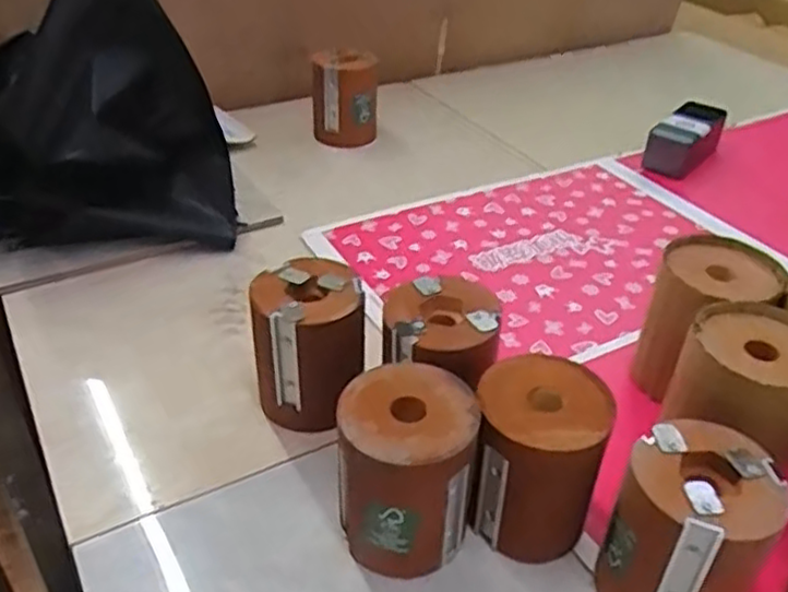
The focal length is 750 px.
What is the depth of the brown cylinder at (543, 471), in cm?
45.3
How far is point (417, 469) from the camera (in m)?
0.41
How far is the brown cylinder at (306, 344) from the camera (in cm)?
53.3
